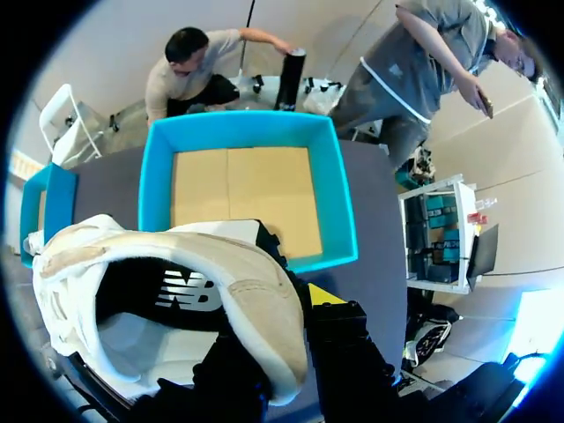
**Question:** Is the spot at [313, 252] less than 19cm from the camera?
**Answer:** no

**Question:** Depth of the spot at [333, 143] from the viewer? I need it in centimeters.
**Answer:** 35.3

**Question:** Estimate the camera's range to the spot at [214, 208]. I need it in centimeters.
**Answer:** 39.0

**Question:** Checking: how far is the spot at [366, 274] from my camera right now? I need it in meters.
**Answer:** 0.482

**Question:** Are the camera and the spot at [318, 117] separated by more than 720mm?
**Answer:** no

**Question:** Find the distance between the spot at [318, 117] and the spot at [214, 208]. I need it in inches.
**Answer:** 11.9

